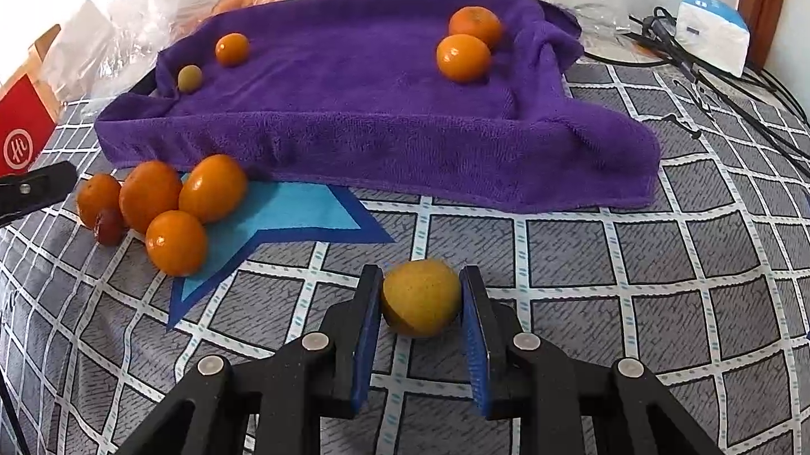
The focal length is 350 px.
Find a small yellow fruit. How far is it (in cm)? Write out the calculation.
Pixel: (421, 291)
Edges: (421, 260), (421, 337)
Apparent size = 337 - 260 = 77 px
Physical size ~ 2.4 cm
Depth = focal length * physical size / apparent size = 350 * 2.4 / 77 = 10.9 cm
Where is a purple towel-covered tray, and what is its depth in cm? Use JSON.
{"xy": [340, 95], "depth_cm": 21.8}
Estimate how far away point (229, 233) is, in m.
0.154
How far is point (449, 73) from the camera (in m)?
0.211
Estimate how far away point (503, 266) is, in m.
0.135
